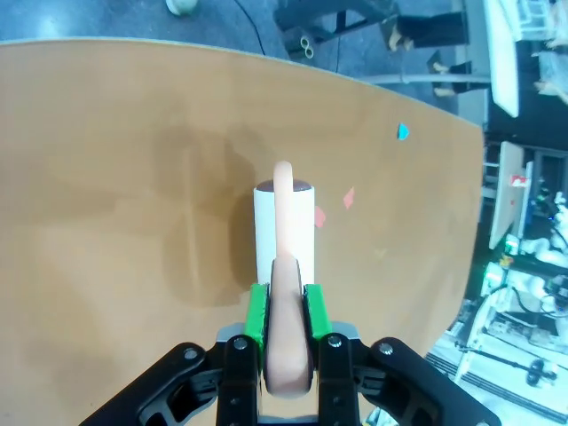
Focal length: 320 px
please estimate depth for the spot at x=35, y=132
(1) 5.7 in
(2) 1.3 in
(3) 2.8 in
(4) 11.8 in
(1) 5.7 in
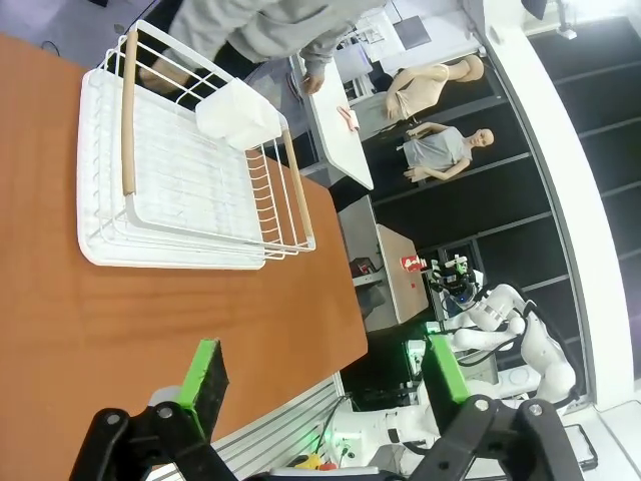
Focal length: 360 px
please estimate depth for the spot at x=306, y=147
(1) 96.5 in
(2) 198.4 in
(1) 96.5 in
